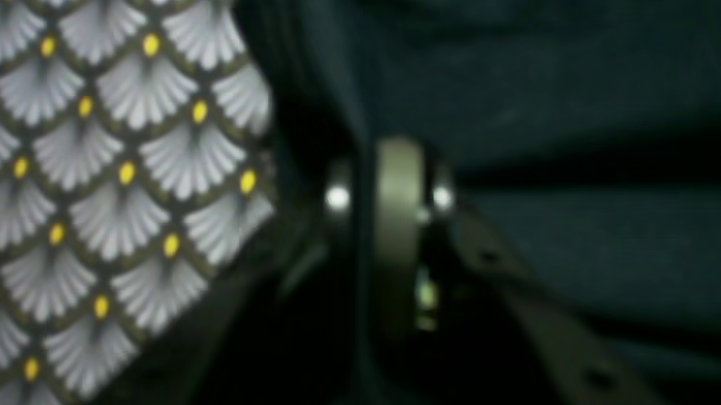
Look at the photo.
nearest pick (the spot at pixel (606, 12), the spot at pixel (33, 51)) = the spot at pixel (606, 12)
deeper object, the spot at pixel (258, 82) vs the spot at pixel (572, 142) = the spot at pixel (258, 82)
the spot at pixel (51, 337) camera distance = 0.158 metres
measured depth of the spot at pixel (574, 52) = 0.124 metres
the spot at pixel (574, 52) distance from the spot at pixel (33, 51) = 0.165 metres
